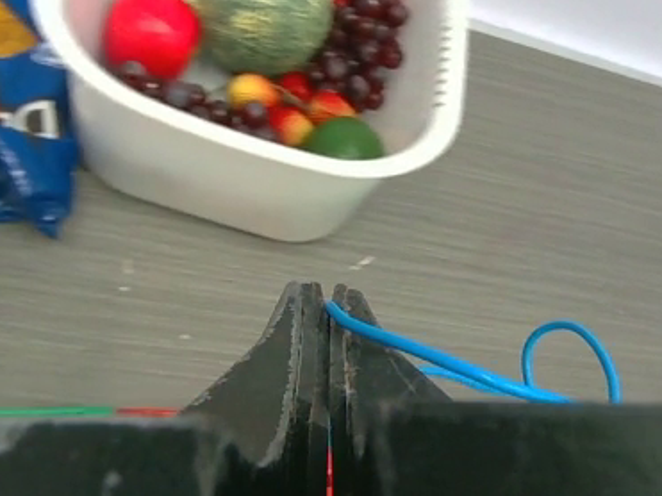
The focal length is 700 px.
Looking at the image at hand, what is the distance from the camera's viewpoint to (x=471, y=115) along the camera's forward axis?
2.314ft

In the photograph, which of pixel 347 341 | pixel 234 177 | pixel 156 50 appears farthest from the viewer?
pixel 156 50

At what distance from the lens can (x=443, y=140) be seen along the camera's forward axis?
463 mm

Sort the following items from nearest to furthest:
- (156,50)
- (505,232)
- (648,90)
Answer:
(156,50)
(505,232)
(648,90)

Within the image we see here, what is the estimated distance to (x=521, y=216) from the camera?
65.9 centimetres

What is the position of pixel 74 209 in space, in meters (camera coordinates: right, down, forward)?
(-0.187, -0.028, 0.512)

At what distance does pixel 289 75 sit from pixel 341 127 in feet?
0.381

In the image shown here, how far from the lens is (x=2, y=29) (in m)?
0.532

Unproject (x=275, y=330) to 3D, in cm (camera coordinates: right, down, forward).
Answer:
(-0.9, 1.4, 11.8)

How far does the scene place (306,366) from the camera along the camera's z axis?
9.9cm

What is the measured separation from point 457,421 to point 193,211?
503mm

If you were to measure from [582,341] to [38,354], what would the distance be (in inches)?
17.21

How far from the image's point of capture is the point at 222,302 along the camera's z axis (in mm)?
516

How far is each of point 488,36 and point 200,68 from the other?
1.156 ft

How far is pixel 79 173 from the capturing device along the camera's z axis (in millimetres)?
527

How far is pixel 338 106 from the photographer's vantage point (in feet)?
1.805

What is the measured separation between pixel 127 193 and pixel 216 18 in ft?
0.507

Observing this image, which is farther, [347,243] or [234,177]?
[347,243]

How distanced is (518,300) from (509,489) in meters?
0.598

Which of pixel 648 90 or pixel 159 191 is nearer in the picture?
pixel 159 191

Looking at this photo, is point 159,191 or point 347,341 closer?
point 347,341

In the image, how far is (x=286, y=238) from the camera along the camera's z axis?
54.5cm

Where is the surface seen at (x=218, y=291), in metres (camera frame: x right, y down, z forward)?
(-0.083, 0.032, 0.521)
